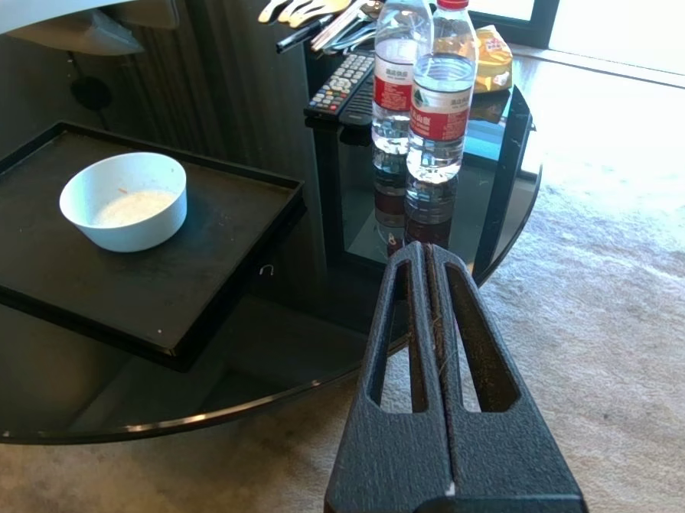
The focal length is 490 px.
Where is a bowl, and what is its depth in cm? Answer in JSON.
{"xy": [124, 197], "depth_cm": 54.4}
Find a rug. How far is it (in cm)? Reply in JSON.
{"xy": [600, 287], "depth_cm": 105.5}
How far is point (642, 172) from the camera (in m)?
1.33
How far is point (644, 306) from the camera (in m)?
1.02
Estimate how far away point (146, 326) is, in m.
0.43
